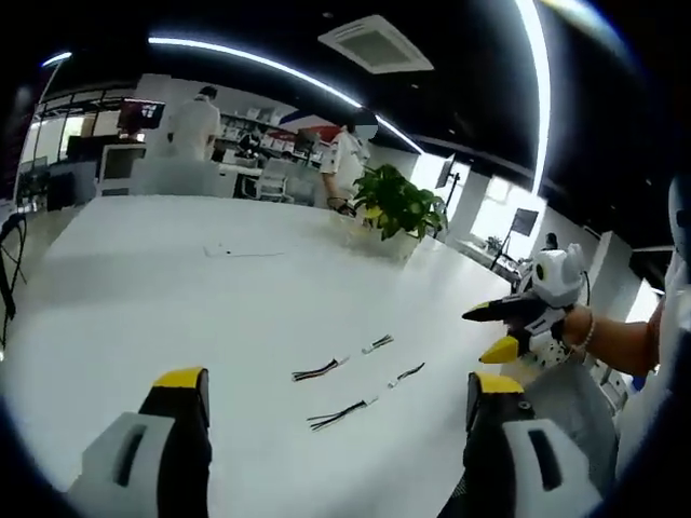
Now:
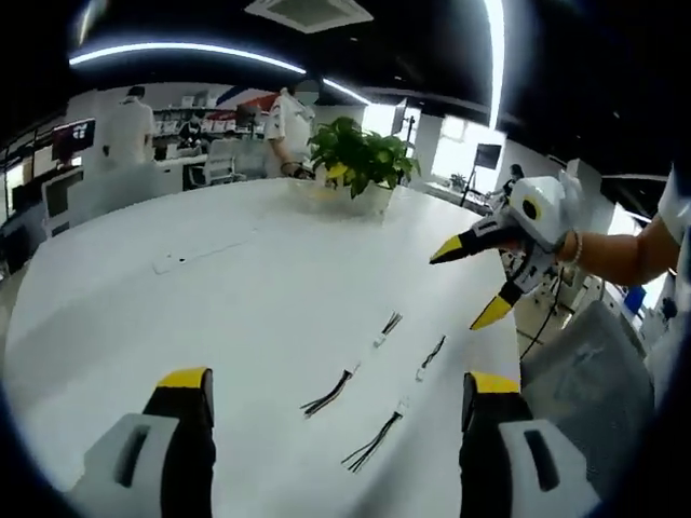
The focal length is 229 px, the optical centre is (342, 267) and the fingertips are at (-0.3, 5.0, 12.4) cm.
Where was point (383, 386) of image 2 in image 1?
[359, 381]
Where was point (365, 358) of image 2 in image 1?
[353, 356]
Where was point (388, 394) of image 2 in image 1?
[361, 387]
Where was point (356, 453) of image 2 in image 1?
[320, 418]
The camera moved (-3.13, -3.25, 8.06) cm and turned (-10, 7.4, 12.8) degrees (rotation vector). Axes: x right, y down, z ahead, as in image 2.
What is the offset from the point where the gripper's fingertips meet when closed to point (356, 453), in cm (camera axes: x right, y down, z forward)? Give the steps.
Same point in image 1: (320, 418)
Lens distortion: too large to triangulate
Depth ≈ 15.0 cm
Right of the camera ≈ 1.2 cm
Down from the camera ≈ 16.2 cm
From the fingertips = (right, down, depth) − fingertips = (1.2, 16.2, 15.0) − (-0.3, 5.0, 12.4) = (1.5, 11.2, 2.6) cm
Would closing now pinch that exact spot? no
